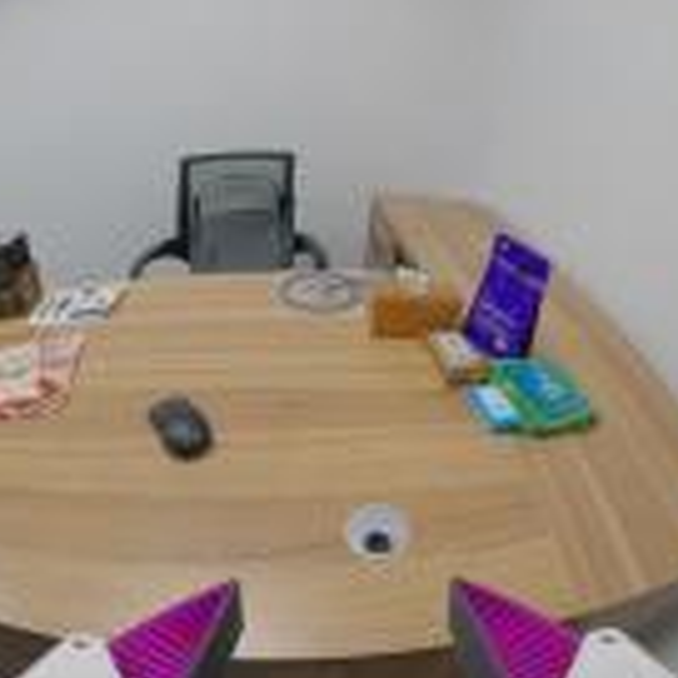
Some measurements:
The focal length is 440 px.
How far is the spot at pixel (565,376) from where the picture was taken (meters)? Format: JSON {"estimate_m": 0.634}
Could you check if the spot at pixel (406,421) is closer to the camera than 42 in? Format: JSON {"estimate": true}
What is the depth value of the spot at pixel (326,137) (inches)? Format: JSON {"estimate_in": 70.1}
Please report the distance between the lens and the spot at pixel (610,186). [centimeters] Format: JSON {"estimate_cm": 92.3}
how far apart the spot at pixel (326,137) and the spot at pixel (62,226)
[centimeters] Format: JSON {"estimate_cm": 132.6}
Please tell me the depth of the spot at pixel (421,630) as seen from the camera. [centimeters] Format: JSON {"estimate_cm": 32.6}
